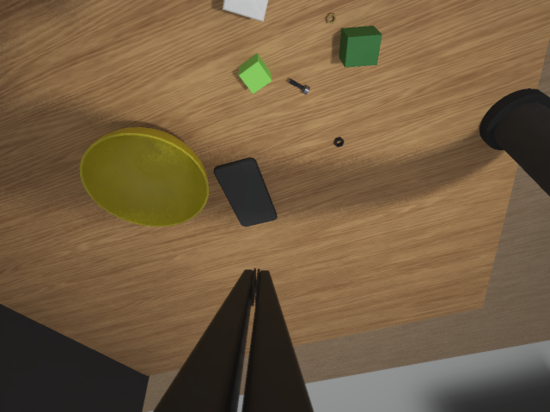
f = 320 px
the phone located at <246, 191> camera depth	20.6 inches
the bolt located at <303, 88> or the bowl located at <145, 177> in front	The bolt
closer to viewer the cube located at <254, 73> vs the surface at <288, 283>	The cube located at <254, 73>
